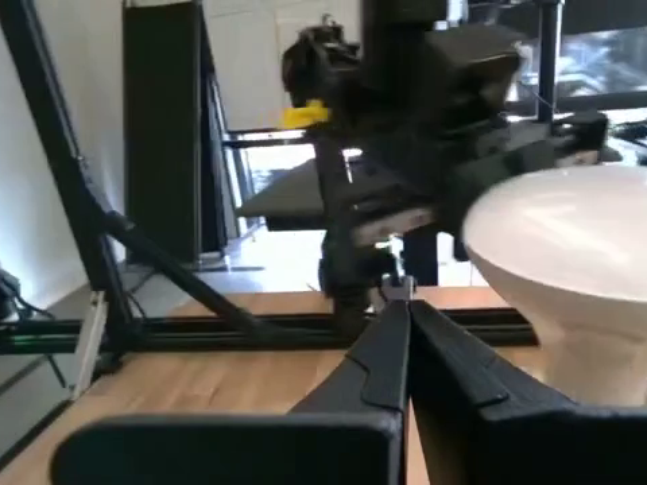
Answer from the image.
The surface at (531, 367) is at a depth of 525 mm.
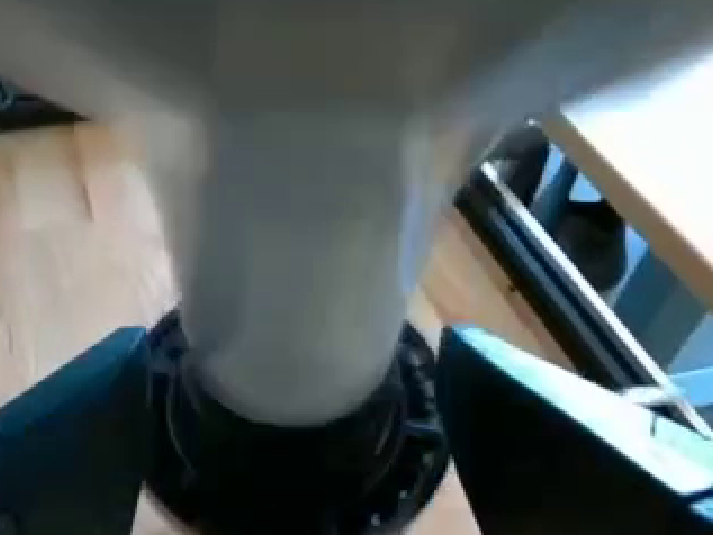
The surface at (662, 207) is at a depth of 542 mm.
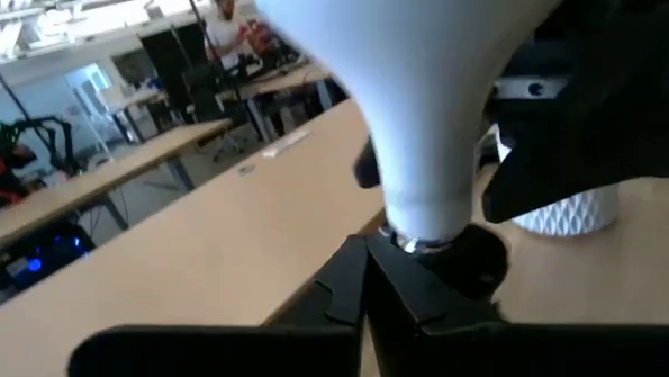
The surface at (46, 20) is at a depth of 4228 mm.
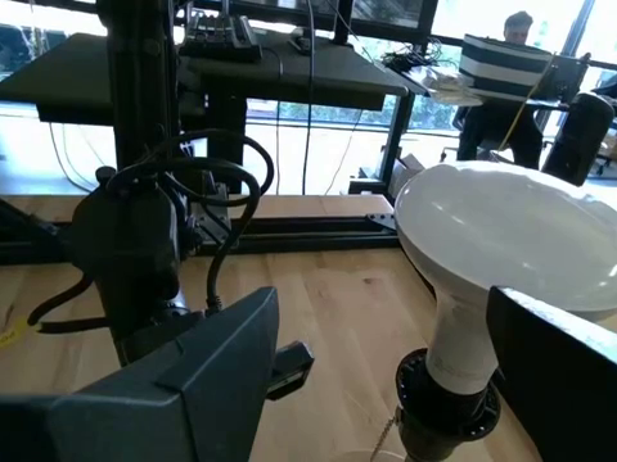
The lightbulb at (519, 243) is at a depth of 151 mm.
